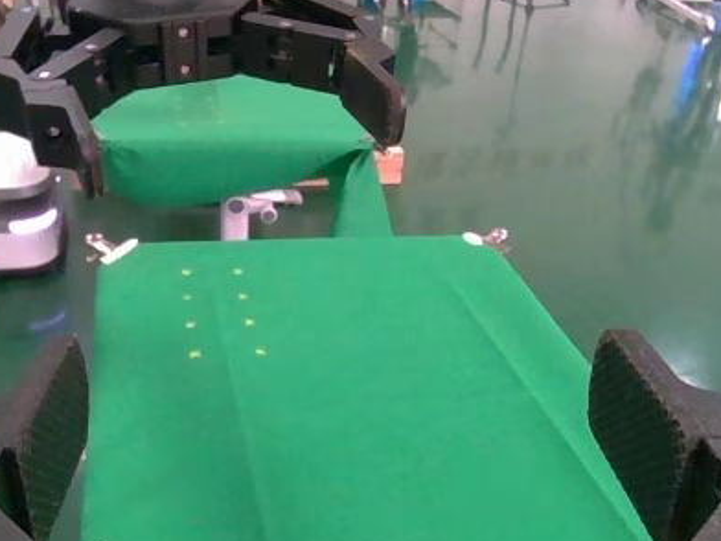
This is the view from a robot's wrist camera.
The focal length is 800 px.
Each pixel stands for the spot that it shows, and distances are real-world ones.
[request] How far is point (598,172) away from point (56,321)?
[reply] 1.78 m
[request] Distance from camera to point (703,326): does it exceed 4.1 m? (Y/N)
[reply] N
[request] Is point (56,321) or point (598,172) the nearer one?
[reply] point (56,321)
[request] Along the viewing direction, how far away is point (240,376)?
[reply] 0.87 m
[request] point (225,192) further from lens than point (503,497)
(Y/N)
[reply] Y
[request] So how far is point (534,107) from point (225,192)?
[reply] 1.97 m
